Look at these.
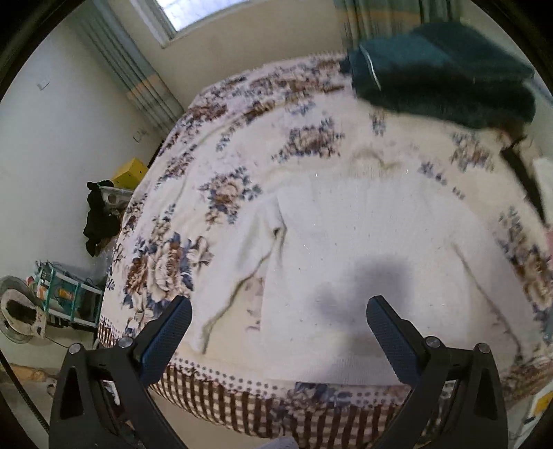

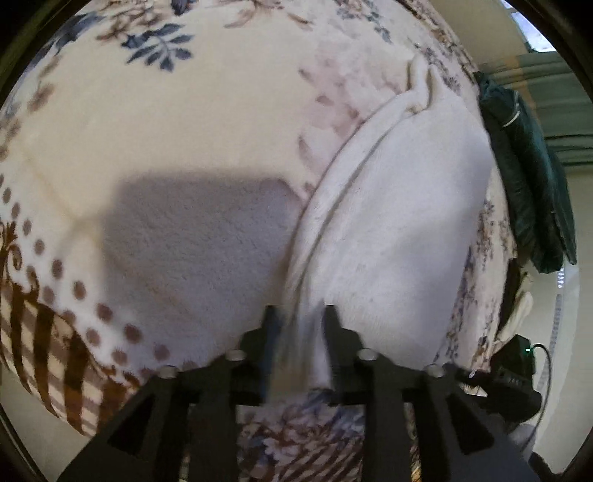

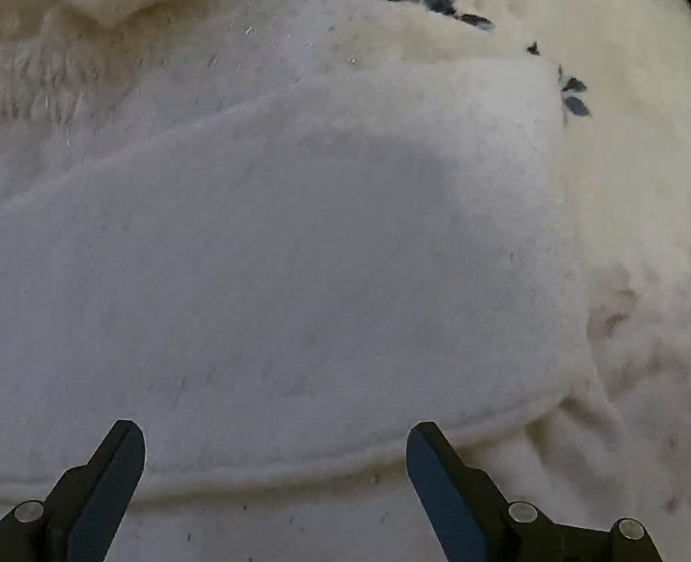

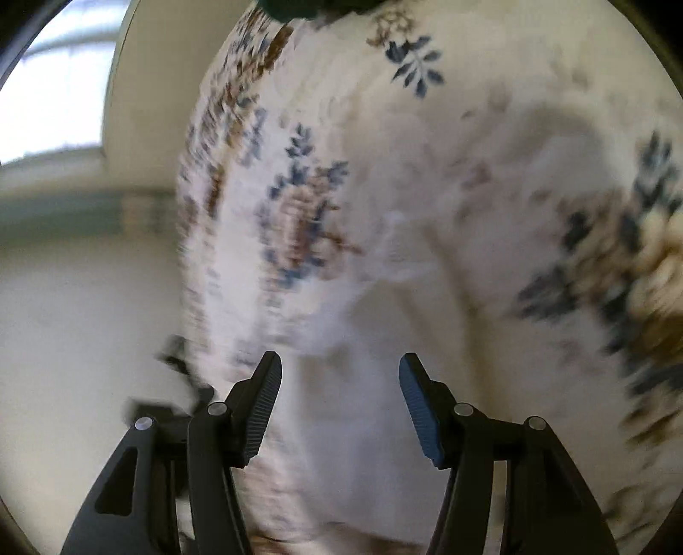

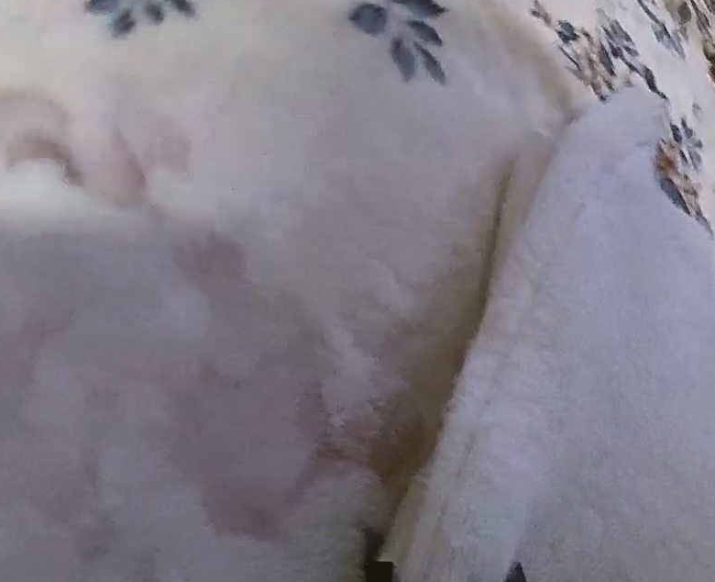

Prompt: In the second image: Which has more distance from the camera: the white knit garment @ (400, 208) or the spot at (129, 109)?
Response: The farther one is the white knit garment @ (400, 208).

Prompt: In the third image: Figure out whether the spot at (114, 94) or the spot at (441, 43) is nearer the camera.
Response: The spot at (114, 94).

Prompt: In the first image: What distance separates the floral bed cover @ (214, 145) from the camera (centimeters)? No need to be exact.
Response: Roughly 79 cm.

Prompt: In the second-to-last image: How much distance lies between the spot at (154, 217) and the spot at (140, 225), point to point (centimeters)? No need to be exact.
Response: My estimate is 11 cm.

